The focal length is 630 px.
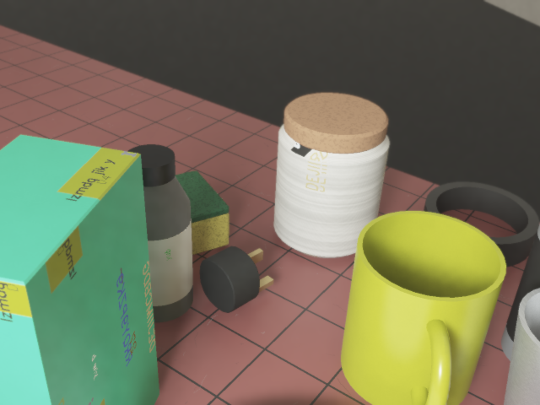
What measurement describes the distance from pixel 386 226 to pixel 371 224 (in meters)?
0.016

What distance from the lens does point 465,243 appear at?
38.5 centimetres

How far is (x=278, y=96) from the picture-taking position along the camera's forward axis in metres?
2.832

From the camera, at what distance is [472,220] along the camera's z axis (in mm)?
550

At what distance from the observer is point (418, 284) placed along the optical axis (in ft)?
1.373

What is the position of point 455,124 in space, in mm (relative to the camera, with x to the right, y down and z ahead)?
(796, -336, 2673)

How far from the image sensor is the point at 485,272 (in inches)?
14.68

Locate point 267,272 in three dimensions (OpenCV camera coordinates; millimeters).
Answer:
(-2, 53, 479)

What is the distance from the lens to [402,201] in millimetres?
572

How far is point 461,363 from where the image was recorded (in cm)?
35.2

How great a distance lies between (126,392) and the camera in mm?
322

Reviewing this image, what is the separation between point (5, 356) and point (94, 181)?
7.6cm

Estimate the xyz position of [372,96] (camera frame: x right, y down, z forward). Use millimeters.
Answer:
(473, -488, 2884)

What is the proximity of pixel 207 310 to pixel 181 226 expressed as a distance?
0.075 metres

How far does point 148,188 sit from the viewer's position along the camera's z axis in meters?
0.383

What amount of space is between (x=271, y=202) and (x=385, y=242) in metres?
0.182

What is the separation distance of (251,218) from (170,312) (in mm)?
137
